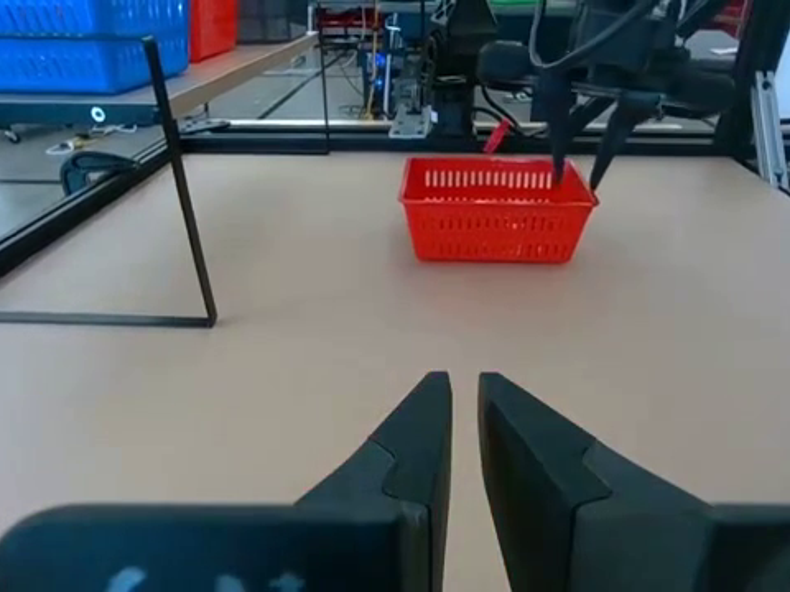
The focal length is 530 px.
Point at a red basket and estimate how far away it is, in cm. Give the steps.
Pixel: (486, 211)
Opposite edges: (405, 207), (591, 212)
Size in the image = sqrt((591 - 405)^2 + (212 - 207)^2) = 186 px
True size ≈ 15.1 cm
Distance = focal length * true size / size in the image = 530 * 15.1 / 186 = 43.0 cm
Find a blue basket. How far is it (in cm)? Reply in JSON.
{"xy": [25, 64], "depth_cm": 33.8}
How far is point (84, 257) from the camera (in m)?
0.469
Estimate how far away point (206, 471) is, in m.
0.272
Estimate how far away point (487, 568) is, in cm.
23.0
